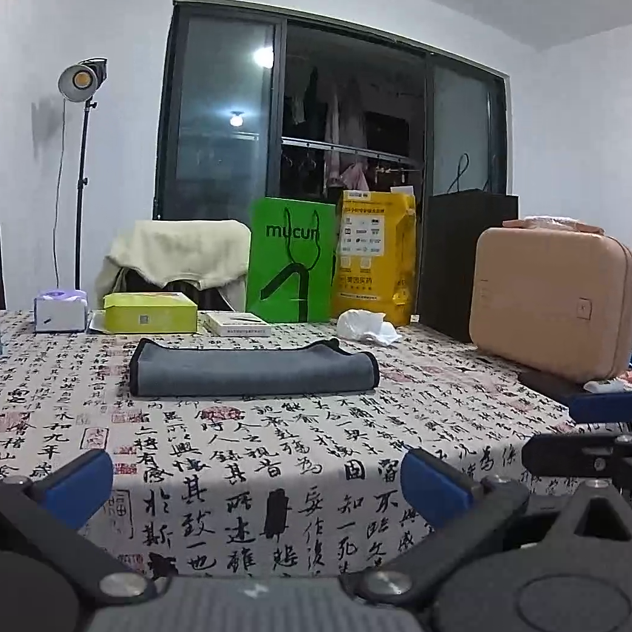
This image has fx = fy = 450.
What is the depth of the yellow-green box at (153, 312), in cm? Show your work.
True size ≈ 17.1 cm
Endpoints: (104, 313), (196, 312)
Size in pixels = √((196 − 104)² + (313 − 312)²) = 92 px
Distance from the camera = focal length × true size ÷ size in pixels = 450 × 17.1 ÷ 92 = 83.6 cm
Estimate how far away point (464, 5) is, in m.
2.35
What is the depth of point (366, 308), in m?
1.03
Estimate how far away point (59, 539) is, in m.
0.07
